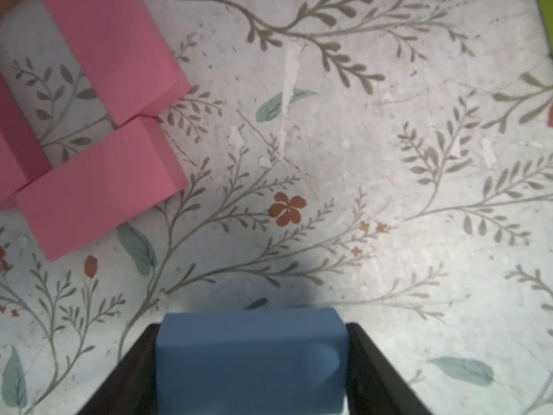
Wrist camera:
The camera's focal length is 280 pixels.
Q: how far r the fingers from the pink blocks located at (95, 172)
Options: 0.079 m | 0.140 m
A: 0.079 m
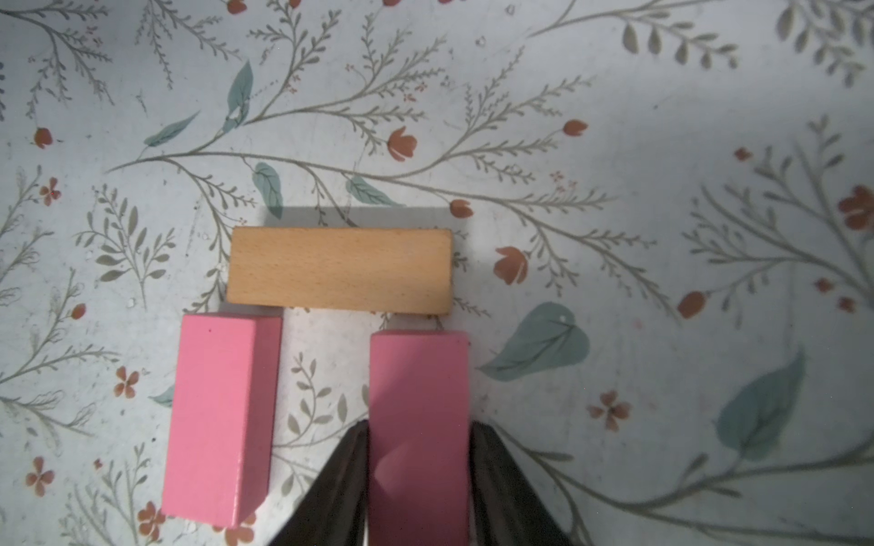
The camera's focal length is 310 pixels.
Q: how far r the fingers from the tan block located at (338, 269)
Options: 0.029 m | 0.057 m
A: 0.057 m
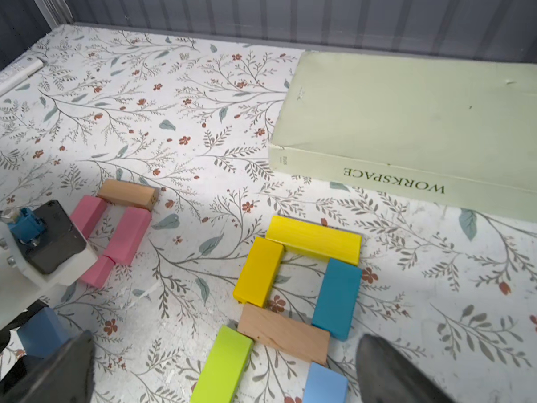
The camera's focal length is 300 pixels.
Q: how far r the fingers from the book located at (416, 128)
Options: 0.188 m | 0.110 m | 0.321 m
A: 0.321 m
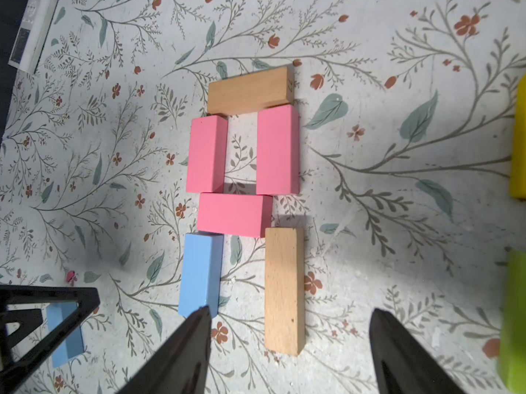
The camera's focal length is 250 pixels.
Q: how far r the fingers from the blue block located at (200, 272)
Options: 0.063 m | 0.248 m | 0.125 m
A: 0.125 m
